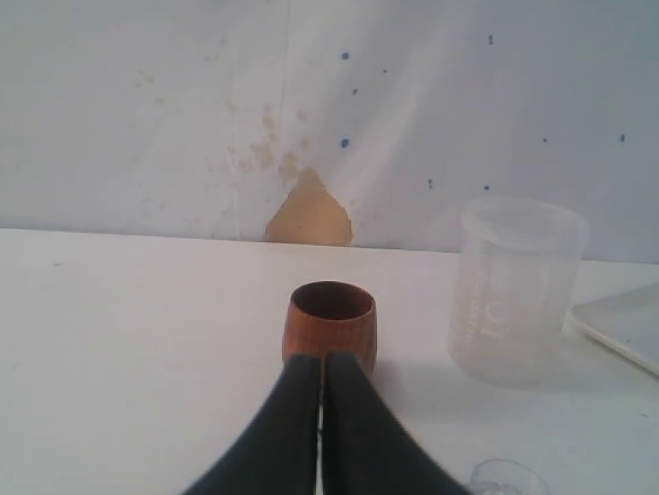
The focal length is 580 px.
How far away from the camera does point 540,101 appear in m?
0.700

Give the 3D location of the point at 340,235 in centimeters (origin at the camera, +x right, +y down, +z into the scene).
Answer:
(1.4, -1.6, 76.0)

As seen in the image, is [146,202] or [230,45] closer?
[230,45]

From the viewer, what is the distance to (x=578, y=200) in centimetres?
75.2

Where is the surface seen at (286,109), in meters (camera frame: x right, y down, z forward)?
(-0.052, -0.166, 0.693)

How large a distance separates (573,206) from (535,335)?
13.31 inches

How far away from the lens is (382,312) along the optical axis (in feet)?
1.984

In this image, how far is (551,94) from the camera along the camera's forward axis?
697 millimetres

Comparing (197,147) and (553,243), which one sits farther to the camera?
(197,147)

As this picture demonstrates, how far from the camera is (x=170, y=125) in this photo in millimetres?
695

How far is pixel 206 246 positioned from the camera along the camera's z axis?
2.412 feet

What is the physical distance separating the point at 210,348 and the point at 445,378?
0.675 feet

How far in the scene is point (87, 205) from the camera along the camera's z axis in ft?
2.404

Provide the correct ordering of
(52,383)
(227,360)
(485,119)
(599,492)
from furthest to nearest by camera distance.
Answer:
(485,119)
(227,360)
(52,383)
(599,492)

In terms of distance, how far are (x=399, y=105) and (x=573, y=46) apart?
0.676 feet

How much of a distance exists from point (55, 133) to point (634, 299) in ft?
2.291

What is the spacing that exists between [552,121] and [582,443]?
1.352 ft

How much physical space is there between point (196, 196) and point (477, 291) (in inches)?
15.70

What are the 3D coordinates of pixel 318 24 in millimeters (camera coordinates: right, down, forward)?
(-12, -254, 655)

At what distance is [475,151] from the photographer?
722 millimetres

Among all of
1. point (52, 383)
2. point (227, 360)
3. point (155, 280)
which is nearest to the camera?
point (52, 383)

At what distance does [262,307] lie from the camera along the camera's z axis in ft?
1.942

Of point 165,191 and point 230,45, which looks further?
point 165,191
